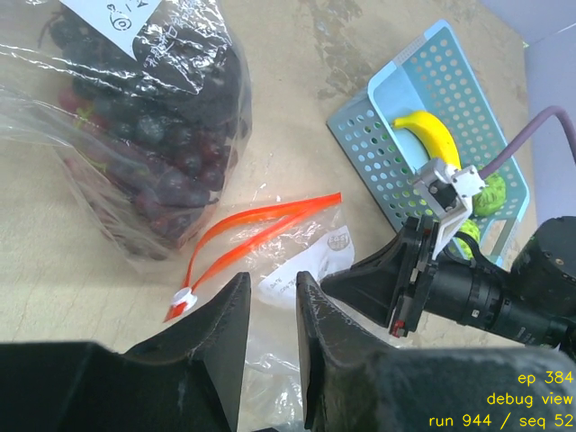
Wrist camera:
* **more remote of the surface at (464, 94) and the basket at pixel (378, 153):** the surface at (464, 94)
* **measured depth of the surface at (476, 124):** 0.507 m
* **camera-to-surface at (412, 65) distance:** 0.507 m
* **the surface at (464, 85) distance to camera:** 0.483 m
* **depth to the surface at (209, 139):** 0.236 m
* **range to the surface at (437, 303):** 0.299 m
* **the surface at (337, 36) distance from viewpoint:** 0.456 m
